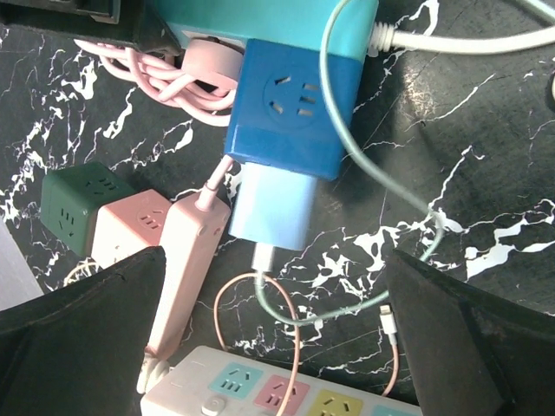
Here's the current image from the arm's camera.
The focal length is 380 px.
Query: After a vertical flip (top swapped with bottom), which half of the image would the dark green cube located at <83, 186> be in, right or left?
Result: left
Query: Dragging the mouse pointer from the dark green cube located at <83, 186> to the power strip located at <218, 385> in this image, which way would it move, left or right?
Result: right
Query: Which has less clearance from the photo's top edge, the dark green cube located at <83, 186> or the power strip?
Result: the dark green cube
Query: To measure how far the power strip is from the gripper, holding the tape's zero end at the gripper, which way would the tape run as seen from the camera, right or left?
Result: left
